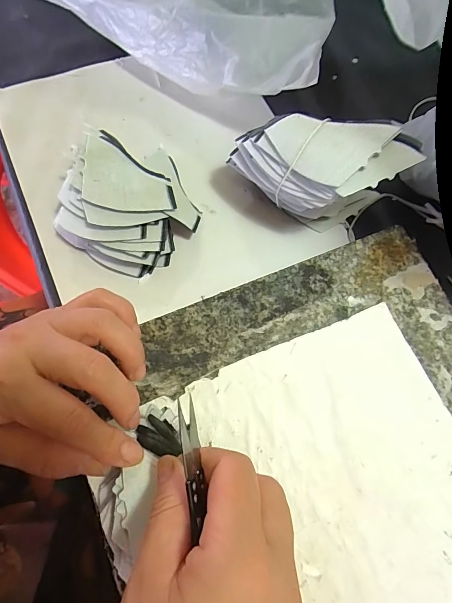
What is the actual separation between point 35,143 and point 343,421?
372 mm

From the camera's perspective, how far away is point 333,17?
313mm

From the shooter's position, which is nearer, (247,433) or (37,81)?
(247,433)

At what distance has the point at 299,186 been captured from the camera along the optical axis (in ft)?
0.87

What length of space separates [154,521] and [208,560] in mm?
39

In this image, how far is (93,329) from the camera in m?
0.19

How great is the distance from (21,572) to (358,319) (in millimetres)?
341

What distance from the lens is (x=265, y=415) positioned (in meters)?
0.25

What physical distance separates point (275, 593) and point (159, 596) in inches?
1.68

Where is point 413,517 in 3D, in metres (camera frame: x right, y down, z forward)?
(0.125, 0.144, 0.230)

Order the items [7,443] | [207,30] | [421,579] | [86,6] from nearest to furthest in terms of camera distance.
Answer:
[7,443], [421,579], [207,30], [86,6]

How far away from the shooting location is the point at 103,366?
18.5 centimetres

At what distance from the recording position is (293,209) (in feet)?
0.97

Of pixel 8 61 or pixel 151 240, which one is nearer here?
pixel 151 240

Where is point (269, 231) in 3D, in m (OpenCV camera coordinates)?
(0.040, -0.065, 0.321)

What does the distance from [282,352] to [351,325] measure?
0.191ft

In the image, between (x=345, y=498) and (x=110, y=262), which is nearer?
(x=345, y=498)

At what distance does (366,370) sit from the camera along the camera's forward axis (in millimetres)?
257

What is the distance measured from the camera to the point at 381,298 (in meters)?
0.27

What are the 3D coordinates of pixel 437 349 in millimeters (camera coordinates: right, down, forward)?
(161, 36, 263)

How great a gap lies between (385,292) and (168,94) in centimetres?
29.4

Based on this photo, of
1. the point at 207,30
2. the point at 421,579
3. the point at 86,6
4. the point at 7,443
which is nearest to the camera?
the point at 7,443

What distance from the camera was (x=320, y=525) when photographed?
228mm
